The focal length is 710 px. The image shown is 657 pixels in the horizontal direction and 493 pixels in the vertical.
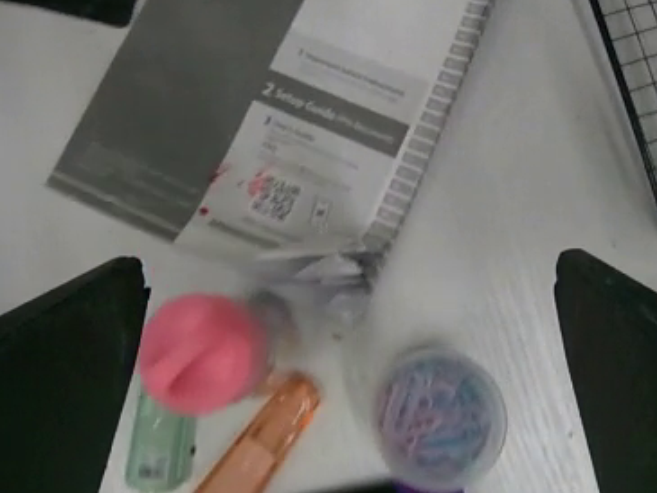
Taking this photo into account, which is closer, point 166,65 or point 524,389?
point 524,389

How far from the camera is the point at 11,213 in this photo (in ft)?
1.296

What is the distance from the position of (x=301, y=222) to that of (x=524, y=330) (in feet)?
0.417

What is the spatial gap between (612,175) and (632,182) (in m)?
0.011

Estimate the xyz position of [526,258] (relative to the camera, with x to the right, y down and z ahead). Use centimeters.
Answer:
(10.4, 0.6, 36.9)

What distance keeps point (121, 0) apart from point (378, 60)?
0.186 meters

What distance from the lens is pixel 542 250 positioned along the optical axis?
368 millimetres

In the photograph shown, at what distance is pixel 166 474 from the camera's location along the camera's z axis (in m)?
0.366

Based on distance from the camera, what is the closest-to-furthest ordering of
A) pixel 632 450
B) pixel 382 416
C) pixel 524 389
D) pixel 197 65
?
pixel 632 450 → pixel 382 416 → pixel 524 389 → pixel 197 65

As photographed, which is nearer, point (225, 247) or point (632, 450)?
point (632, 450)

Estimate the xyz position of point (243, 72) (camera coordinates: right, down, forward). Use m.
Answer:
(-0.047, -0.096, 0.391)

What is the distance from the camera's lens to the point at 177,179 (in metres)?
0.388

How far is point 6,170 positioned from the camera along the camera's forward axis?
39.8 centimetres

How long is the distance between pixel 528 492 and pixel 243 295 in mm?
173

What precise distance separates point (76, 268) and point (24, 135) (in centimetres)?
8.1

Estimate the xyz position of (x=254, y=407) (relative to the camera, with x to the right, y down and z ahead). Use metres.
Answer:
(-0.037, 0.081, 0.373)

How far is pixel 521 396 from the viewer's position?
36.2 cm

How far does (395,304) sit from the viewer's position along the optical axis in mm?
373

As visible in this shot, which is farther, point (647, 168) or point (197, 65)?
point (197, 65)

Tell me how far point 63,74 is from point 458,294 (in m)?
0.250

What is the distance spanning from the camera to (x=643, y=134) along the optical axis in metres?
0.369

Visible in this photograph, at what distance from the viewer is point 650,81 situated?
37.1 cm

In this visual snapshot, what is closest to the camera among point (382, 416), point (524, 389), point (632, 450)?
point (632, 450)
